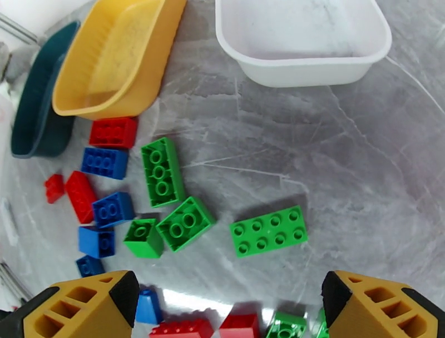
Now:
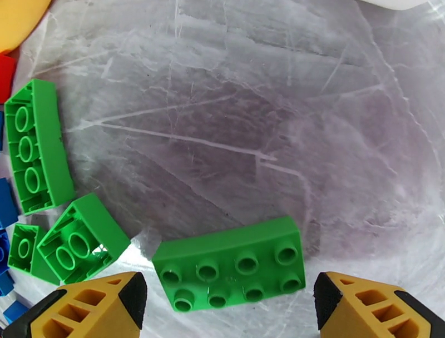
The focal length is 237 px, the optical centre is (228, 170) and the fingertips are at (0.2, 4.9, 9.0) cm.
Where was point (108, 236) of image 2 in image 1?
[207, 215]
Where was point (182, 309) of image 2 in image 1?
[243, 252]
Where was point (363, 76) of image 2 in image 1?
[333, 129]
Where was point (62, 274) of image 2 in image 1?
[170, 241]
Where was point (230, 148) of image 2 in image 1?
[267, 173]
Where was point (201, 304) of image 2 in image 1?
[252, 249]
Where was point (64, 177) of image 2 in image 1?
[181, 188]
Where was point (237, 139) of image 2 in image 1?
[270, 169]
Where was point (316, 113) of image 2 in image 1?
[308, 153]
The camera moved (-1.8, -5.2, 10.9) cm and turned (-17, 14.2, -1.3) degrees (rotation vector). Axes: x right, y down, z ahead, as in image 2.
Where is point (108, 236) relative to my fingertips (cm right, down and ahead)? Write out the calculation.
In image 1: (207, 215)
Lens distortion: too large to triangulate
Depth by eye ≈ 9.1 cm
Right of the camera ≈ -5.3 cm
Down from the camera ≈ 2.9 cm
From the fingertips = (right, down, depth) - fingertips = (-5.3, 2.9, 9.1) - (0.2, 4.9, 9.0) = (-5.5, -2.0, 0.1) cm
Is that point where the fingertips would close? no
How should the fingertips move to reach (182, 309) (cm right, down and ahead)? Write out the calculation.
In image 1: (243, 252)
Lens distortion: too large to triangulate
Depth by eye ≈ 9.0 cm
Right of the camera ≈ -2.1 cm
Down from the camera ≈ 6.3 cm
From the fingertips = (right, down, depth) - fingertips = (-2.1, 6.3, 9.0) - (0.2, 4.9, 9.0) = (-2.3, 1.4, 0.0) cm
Is that point where the fingertips would close? maybe
